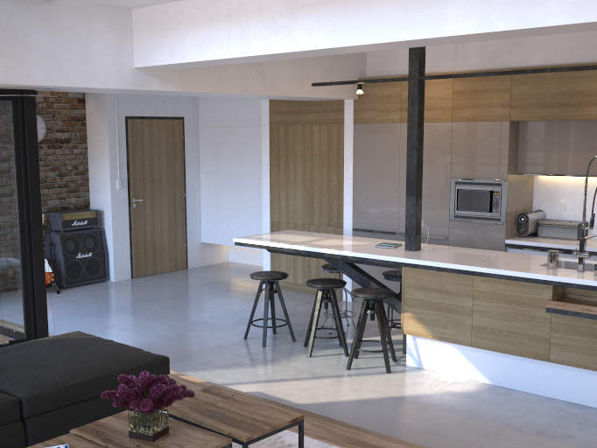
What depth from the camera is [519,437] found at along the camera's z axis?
16.0 ft

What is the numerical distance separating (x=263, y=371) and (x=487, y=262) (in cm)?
196

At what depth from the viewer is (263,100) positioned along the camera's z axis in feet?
30.8

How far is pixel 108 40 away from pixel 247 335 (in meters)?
2.90

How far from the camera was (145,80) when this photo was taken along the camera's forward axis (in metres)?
6.28

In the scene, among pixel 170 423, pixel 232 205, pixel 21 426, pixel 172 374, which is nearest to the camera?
pixel 170 423

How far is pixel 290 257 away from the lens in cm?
933

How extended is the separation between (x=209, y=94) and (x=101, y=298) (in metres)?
3.18

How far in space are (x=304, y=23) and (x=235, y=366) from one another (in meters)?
2.84

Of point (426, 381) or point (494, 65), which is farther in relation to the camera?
point (494, 65)

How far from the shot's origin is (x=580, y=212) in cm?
766

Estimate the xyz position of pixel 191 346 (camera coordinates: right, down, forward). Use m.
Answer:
(-0.97, 1.11, 6.95)

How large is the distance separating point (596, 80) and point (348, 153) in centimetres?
272

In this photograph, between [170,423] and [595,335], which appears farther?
[595,335]

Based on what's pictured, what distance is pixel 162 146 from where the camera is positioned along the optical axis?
34.3 ft

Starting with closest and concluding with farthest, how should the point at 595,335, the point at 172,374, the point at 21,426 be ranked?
the point at 21,426, the point at 595,335, the point at 172,374

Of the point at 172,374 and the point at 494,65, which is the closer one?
the point at 172,374

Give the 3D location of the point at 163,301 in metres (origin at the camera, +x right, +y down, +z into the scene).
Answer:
(-1.55, 0.89, 8.82)

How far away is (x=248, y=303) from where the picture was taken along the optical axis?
8.73 metres

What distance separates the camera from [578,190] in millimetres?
7663

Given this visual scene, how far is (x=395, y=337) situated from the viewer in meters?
7.27

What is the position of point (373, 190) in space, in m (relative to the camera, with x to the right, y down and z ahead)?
(0.81, -0.36, 8.48)

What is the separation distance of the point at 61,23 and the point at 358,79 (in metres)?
3.68
